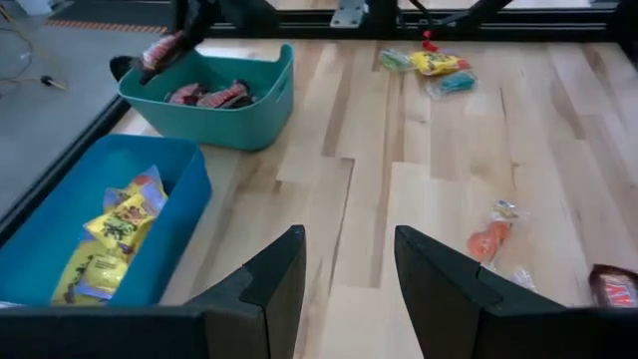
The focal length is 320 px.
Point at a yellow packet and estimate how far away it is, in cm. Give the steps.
Pixel: (433, 63)
Endpoints: (414, 63), (469, 63)
Size in the image = 469 - 414 = 55 px
Actual size ≈ 7.7 cm
Depth = focal length * actual size / size in the image = 320 * 7.7 / 55 = 44.8 cm
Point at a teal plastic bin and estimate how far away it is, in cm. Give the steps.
Pixel: (244, 129)
Endpoints: (134, 107), (293, 95)
Size in the image = sqrt((293 - 134)^2 + (107 - 95)^2) = 159 px
Actual size ≈ 19.2 cm
Depth = focal length * actual size / size in the image = 320 * 19.2 / 159 = 38.6 cm
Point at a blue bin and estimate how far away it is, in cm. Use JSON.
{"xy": [36, 252], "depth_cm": 29.5}
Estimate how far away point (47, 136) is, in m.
1.879
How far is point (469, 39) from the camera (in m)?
0.522
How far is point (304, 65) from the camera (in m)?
0.524
